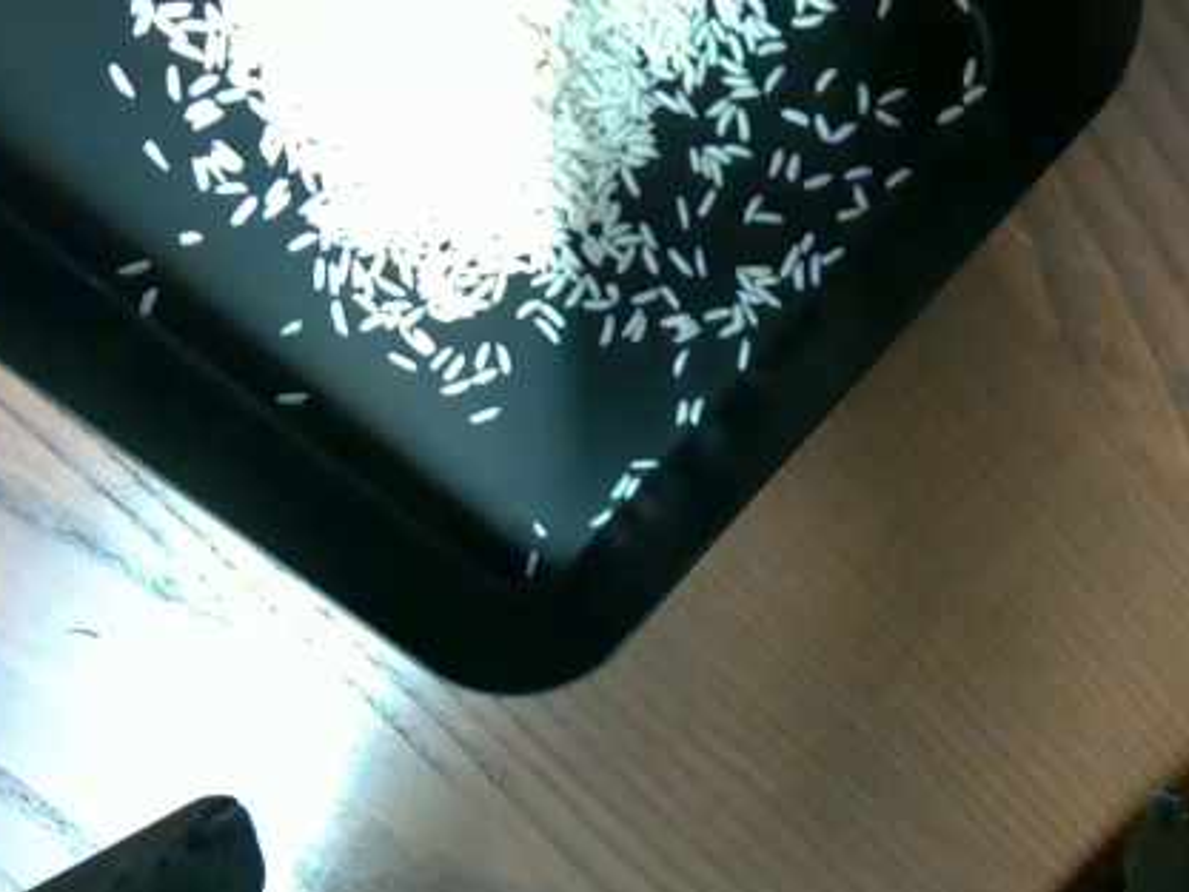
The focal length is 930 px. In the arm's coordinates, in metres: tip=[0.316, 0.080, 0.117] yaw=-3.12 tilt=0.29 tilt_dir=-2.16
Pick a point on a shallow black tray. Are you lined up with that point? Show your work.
Shallow black tray: pixel (369, 500)
Going straight down, the gripper lands at: (608, 562)
Error right in the image ≈ -0.051 m
Error up in the image ≈ 0.012 m
Image right, in the arm's axes = (cos(yaw), sin(yaw)) = (cos(-3.12), sin(-3.12)) = (-1.000, -0.022)
Image up, in the arm's axes = (-sin(yaw), cos(yaw)) = (0.022, -1.000)
Move = error right × image right + error up × image up = -0.051 × (-1.000, -0.022) + 0.012 × (0.022, -1.000) = (0.051, -0.011) m
New position = tip + move = (0.316, 0.080) + (0.051, -0.011) = (0.367, 0.069) m
Distance to move = √(0.051² + (-0.011)²) = 0.052 m
Lined up (within 0.02 m)? 0.052 ≥ 0.02, so no
